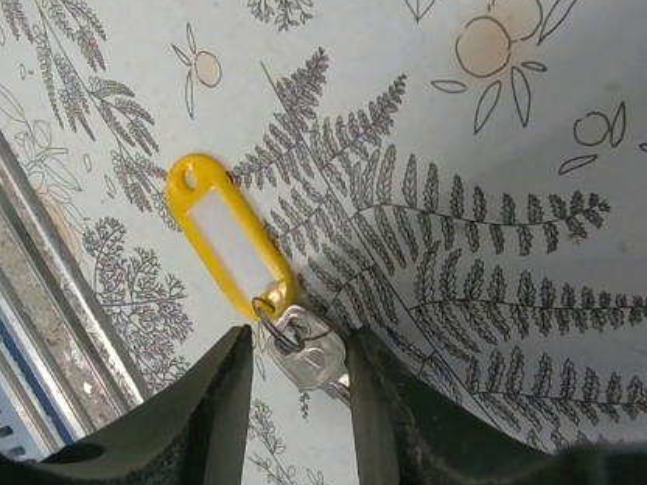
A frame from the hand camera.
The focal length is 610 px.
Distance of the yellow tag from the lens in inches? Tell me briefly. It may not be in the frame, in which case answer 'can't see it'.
Depth: 6.3 inches.
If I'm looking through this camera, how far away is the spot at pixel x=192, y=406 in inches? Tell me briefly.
Roughly 3.6 inches.
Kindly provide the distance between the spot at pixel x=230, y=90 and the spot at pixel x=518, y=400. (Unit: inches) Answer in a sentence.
I'd say 3.8 inches.
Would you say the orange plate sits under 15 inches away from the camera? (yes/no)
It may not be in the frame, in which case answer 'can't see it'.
can't see it
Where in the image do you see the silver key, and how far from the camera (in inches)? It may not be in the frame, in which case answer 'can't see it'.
x=311, y=356, 6.3 inches
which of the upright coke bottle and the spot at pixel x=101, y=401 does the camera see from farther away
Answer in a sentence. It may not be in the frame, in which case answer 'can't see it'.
can't see it
